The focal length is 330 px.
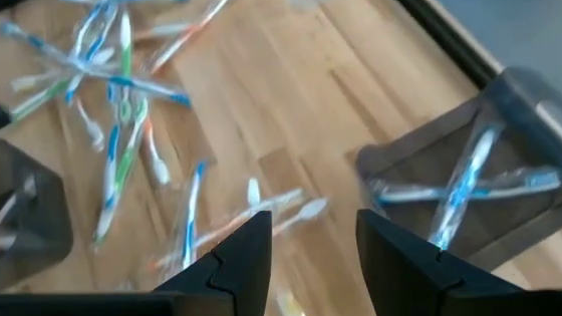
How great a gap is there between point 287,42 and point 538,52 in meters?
1.420

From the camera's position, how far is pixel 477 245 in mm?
314

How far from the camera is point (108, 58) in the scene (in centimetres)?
46.6

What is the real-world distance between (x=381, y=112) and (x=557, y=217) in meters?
0.205

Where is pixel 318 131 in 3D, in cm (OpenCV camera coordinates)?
(4.6, -3.1, 39.3)

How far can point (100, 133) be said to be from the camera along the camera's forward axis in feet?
1.397

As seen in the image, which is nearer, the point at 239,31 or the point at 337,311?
the point at 337,311

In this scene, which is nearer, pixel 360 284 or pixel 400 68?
pixel 360 284

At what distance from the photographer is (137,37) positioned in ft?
1.588

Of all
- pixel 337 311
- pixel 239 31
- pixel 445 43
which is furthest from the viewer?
pixel 239 31

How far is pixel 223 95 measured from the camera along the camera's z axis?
0.434m

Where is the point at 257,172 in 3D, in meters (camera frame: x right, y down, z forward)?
(-0.027, 0.017, 0.384)

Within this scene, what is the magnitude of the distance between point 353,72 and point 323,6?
0.124m

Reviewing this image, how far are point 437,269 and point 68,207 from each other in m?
0.450

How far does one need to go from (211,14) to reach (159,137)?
8.14 inches

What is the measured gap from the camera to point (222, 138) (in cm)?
40.8

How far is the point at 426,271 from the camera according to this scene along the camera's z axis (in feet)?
0.206

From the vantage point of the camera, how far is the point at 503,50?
53.79 inches

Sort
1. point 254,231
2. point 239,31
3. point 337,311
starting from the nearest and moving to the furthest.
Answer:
point 254,231 < point 337,311 < point 239,31

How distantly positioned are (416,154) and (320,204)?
0.125 metres

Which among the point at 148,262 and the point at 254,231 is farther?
the point at 148,262

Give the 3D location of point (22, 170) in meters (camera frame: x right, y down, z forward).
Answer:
(-0.286, 0.013, 0.361)

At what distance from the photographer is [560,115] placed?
29.3cm
